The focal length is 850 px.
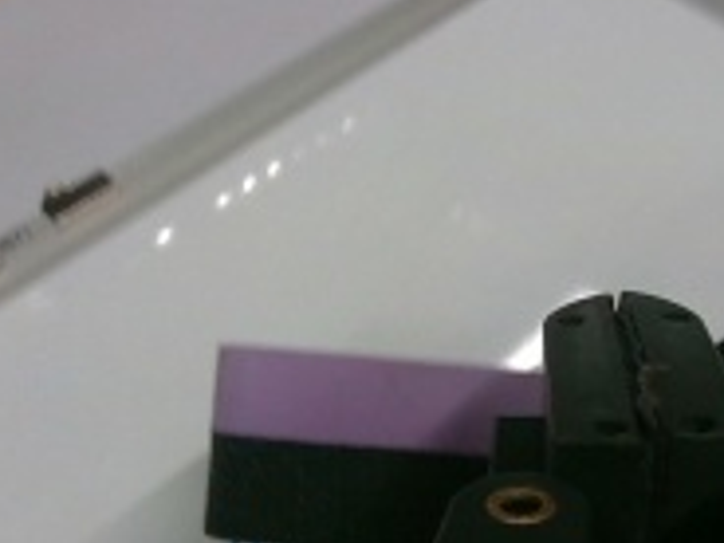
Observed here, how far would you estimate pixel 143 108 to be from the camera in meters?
0.27

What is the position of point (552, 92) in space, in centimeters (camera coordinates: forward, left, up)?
(25.3, -5.7, 5.4)

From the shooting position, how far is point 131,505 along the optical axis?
0.19 metres

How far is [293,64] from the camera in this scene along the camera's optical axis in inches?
10.47

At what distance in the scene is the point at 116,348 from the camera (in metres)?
0.21

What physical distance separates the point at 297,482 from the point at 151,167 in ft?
0.46

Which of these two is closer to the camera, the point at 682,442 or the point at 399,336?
the point at 682,442

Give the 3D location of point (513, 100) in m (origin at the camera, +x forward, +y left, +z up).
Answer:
(0.252, -0.045, 0.050)

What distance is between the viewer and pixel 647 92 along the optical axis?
250mm

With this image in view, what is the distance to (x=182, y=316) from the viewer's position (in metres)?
0.21

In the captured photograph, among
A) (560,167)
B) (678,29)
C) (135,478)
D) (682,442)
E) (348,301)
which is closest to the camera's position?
(682,442)

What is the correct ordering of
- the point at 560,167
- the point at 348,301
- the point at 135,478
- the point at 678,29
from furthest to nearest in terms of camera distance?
the point at 678,29 → the point at 560,167 → the point at 348,301 → the point at 135,478

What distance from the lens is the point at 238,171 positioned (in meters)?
0.24

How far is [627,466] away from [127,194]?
189 millimetres

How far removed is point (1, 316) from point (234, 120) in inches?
3.13

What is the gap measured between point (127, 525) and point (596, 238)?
129 mm

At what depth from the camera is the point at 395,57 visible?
26.7 cm

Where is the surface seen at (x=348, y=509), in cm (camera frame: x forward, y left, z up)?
(12.4, 0.2, -3.5)

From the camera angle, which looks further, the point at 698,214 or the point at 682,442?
the point at 698,214

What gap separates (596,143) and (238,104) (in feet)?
0.34

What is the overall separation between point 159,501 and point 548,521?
13.6 centimetres

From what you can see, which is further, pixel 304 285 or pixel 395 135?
pixel 395 135

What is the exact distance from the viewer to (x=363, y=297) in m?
0.21
